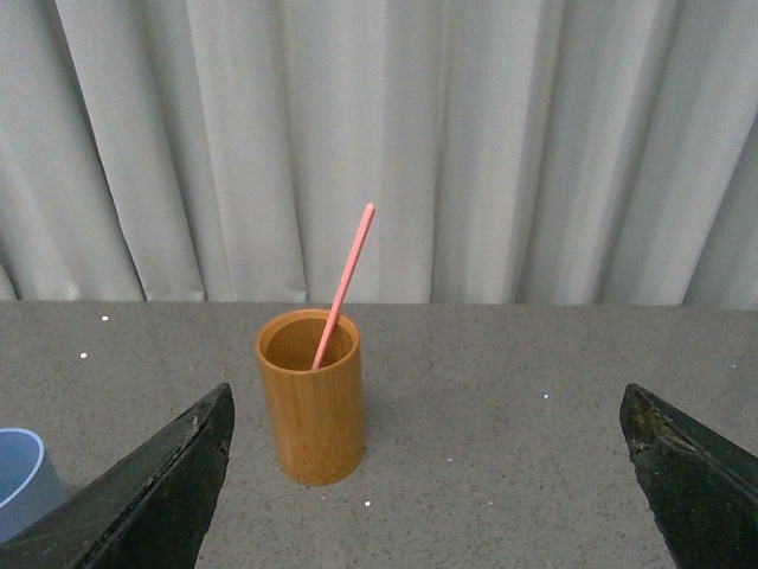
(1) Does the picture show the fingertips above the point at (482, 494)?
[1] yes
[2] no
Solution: [1] yes
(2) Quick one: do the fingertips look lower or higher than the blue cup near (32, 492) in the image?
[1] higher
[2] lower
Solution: [1] higher
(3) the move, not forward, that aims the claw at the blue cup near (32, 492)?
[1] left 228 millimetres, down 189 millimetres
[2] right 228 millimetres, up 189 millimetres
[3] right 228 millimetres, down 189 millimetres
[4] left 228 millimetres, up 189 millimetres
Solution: [1] left 228 millimetres, down 189 millimetres
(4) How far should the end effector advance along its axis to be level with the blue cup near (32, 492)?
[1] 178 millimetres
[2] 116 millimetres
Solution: [2] 116 millimetres
